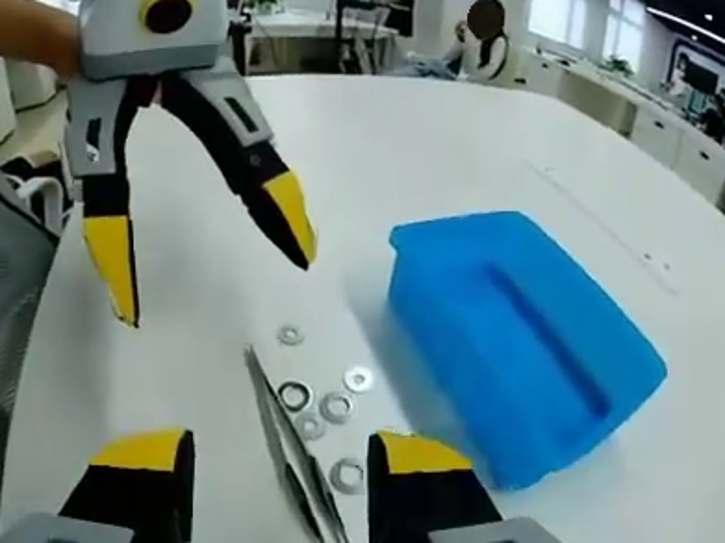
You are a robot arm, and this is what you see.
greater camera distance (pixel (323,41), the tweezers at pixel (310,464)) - pixel (323,41)
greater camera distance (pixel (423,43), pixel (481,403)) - pixel (423,43)
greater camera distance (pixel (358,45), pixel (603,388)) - pixel (358,45)
